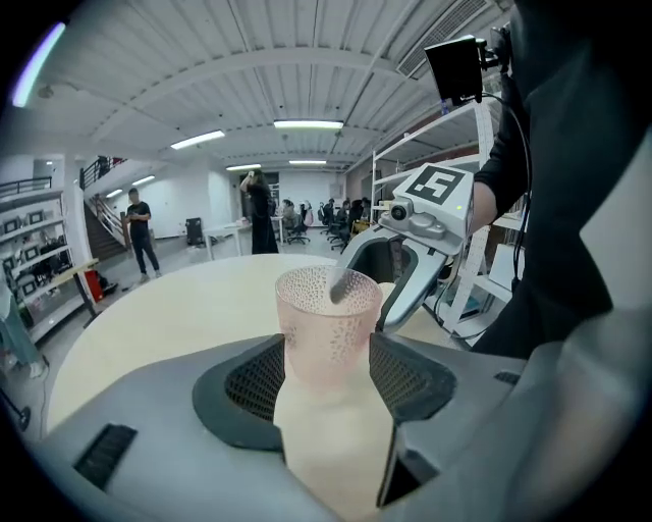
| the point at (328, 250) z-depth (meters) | 3.58 |
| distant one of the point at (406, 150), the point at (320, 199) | point at (320, 199) |
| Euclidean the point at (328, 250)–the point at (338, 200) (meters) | 2.65 |
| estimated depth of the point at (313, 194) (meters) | 5.20 |
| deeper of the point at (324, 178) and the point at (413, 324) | point at (324, 178) |
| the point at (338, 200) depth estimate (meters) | 5.35 |
